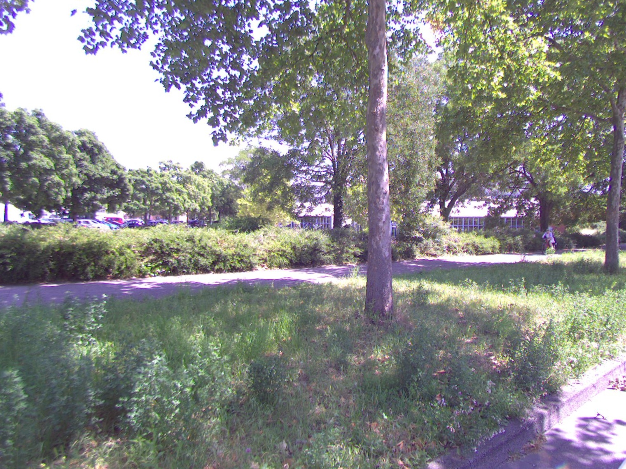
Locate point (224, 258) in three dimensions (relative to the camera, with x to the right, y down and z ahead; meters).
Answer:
(-2.65, 0.71, 12.41)

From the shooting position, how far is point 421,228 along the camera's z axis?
20093mm

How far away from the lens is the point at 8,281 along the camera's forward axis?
958 centimetres

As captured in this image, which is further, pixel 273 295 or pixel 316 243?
pixel 316 243

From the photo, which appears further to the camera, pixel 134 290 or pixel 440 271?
pixel 440 271

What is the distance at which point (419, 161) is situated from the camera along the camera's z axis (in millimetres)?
17826

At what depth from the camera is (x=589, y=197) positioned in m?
40.0

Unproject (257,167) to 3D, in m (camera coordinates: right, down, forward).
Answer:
(-2.78, -3.25, 20.80)

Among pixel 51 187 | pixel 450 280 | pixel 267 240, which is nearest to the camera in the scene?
pixel 450 280

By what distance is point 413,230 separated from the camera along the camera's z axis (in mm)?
17814

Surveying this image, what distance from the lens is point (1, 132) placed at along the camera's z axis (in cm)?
2931

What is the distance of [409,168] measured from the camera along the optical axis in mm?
16902

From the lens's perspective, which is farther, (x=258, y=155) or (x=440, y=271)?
(x=258, y=155)

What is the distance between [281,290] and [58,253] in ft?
18.7

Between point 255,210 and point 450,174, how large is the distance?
23.7 m

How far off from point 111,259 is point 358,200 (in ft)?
55.2

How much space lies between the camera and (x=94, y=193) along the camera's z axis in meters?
37.8

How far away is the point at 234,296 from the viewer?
7601mm

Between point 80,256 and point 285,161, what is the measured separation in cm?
1008

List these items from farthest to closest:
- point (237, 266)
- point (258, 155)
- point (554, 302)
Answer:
point (258, 155)
point (237, 266)
point (554, 302)

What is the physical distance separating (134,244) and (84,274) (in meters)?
1.42

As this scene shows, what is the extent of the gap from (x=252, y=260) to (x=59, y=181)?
24.1 metres

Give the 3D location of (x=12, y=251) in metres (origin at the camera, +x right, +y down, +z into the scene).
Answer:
(-6.76, 0.36, 9.55)
